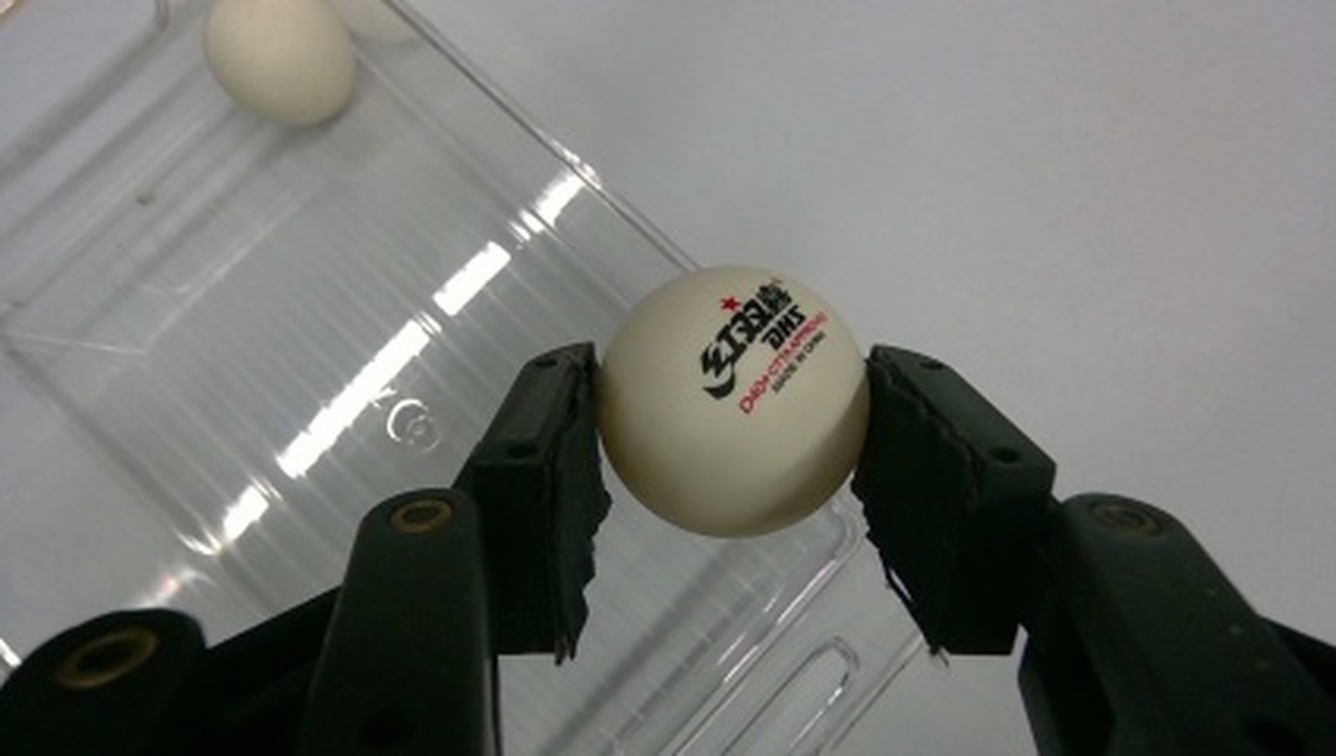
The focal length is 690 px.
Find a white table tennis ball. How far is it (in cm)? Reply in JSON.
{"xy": [729, 379], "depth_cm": 9.1}
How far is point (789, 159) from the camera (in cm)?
23.2
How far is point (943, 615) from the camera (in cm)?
7.7
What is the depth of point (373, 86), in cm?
23.1
